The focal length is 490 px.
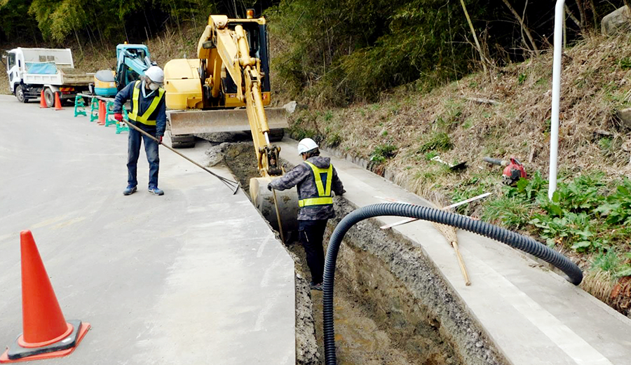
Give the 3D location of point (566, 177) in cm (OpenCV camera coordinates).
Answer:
(276, -5, 536)

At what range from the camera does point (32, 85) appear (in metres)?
19.9

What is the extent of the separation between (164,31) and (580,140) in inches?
1023

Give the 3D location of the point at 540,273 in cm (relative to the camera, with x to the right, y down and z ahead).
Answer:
(197, 80, 427)

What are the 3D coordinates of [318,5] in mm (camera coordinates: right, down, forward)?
(75, -4191, 11547)

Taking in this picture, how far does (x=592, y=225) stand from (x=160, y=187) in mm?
5780

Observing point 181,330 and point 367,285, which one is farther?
point 367,285

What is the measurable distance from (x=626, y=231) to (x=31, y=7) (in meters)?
29.9

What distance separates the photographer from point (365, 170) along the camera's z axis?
875cm

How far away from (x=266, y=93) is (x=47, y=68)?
13613mm

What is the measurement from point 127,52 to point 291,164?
895 cm

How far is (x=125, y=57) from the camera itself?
1489 centimetres

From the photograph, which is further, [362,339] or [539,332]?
[362,339]

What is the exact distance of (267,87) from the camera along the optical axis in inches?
399

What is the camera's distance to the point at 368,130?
9906 mm

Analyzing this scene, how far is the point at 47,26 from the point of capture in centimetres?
2581

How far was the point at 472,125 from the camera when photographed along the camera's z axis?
7.73m

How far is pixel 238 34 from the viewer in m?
7.84

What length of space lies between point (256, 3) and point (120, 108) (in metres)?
14.5

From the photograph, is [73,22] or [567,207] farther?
[73,22]

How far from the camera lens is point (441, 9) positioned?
9.41 m

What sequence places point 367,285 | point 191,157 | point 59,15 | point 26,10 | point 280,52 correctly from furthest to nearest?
point 26,10, point 59,15, point 280,52, point 191,157, point 367,285

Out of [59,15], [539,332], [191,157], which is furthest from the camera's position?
[59,15]
